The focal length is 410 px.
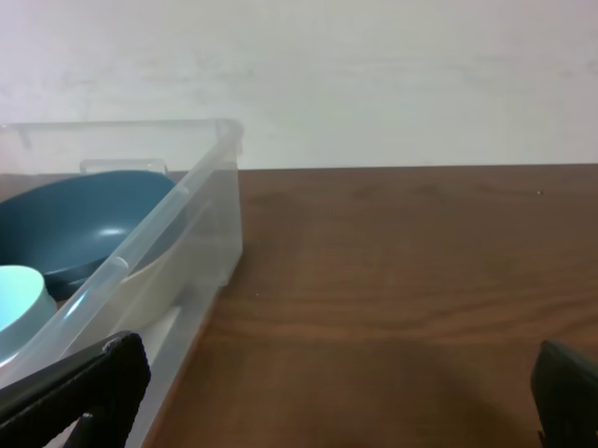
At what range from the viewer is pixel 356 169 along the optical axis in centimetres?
61.6

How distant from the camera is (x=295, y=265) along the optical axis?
0.42 m

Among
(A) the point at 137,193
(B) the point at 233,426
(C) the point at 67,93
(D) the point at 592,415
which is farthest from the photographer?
(C) the point at 67,93

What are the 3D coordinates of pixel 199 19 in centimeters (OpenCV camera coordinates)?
(-12.6, -26.4, 53.0)

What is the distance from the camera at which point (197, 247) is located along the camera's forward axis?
33.1 centimetres

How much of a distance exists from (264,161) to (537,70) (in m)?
0.41

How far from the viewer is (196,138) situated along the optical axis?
0.41 m

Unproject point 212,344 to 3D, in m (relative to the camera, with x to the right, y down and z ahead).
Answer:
(-0.069, 0.098, 0.336)

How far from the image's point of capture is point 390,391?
0.910 feet

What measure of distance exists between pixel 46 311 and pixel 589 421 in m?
0.25

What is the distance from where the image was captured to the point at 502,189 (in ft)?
1.70

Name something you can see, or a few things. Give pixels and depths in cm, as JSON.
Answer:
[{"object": "dark blue bowl", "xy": [57, 224], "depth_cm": 39.5}, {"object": "container", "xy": [207, 224], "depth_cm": 34.1}]

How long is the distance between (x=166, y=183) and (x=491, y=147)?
0.46 meters

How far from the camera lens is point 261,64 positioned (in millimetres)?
554

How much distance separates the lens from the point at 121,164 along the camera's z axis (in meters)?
0.43

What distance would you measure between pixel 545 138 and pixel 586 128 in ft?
0.19

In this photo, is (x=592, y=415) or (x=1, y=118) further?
(x=1, y=118)
